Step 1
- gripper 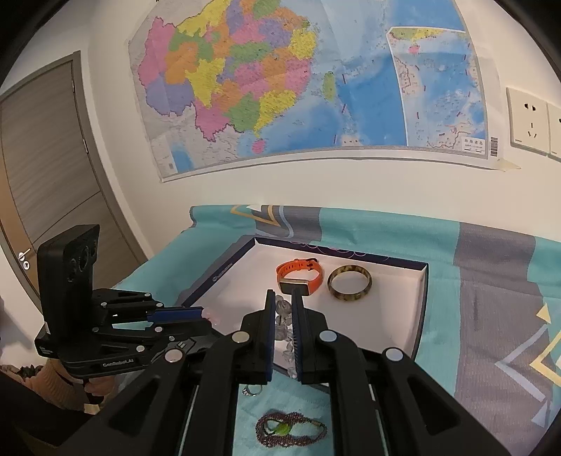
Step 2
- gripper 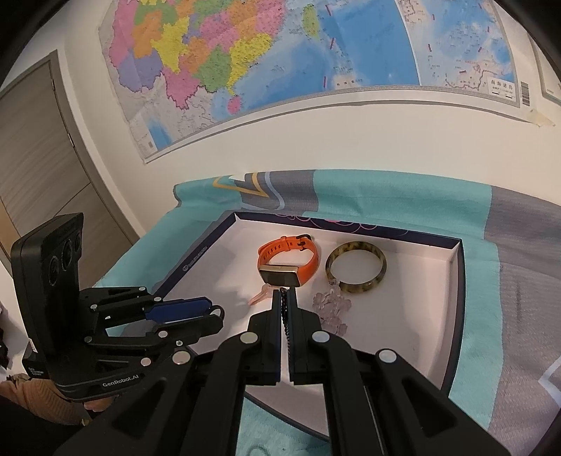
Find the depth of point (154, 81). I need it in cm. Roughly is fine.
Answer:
Roughly 33cm from the viewpoint.
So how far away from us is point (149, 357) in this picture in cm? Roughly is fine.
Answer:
About 10cm from the camera.
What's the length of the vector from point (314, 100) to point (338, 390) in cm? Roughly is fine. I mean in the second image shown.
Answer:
Best guess: 30cm.
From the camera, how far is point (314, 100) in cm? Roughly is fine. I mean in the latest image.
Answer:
Approximately 24cm.
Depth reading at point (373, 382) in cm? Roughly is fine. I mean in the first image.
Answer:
That's 6cm.
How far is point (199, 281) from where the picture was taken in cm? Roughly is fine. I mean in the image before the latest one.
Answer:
It's about 38cm away.
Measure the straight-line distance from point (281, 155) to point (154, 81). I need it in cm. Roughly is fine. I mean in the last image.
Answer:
I'd say 38cm.
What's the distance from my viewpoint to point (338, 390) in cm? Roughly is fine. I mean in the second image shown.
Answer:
Point (338, 390) sits about 5cm away.
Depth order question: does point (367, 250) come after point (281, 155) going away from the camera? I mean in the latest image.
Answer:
No.
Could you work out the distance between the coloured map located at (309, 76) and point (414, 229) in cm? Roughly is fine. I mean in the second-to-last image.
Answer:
It's about 30cm.
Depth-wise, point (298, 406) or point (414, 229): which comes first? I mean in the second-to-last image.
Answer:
Point (298, 406), it seems.
